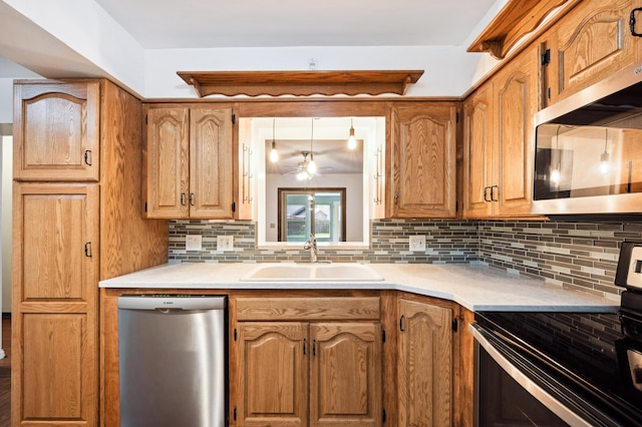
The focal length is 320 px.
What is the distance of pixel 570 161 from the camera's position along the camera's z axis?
109 centimetres

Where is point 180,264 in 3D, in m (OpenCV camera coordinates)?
(-1.03, 0.37, 2.36)

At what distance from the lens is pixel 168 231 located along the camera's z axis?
95.2 inches

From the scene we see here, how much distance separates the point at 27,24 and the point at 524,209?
226 centimetres

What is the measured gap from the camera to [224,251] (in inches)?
95.0

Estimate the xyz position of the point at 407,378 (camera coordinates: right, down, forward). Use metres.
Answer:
(0.45, 0.86, 1.69)

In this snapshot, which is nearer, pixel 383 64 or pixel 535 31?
pixel 535 31

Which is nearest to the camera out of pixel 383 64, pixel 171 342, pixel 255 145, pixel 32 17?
pixel 32 17

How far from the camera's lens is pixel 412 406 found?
1.67m

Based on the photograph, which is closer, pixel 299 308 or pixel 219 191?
pixel 299 308

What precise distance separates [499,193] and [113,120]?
214cm

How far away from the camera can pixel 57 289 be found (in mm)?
1763

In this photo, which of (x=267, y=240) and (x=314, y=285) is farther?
(x=267, y=240)

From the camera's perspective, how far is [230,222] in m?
2.42

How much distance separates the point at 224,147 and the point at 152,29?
775 millimetres

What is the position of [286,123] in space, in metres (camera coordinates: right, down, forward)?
(-0.27, -0.70, 2.53)

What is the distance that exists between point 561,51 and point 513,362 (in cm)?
116

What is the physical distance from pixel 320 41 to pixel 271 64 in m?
0.34

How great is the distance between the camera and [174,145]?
2094 millimetres

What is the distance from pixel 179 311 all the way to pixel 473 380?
144 centimetres

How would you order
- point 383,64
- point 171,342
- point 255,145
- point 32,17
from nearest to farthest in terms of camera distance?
point 32,17, point 171,342, point 383,64, point 255,145

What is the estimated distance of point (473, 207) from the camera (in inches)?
75.9

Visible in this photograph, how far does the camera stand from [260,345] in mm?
1752
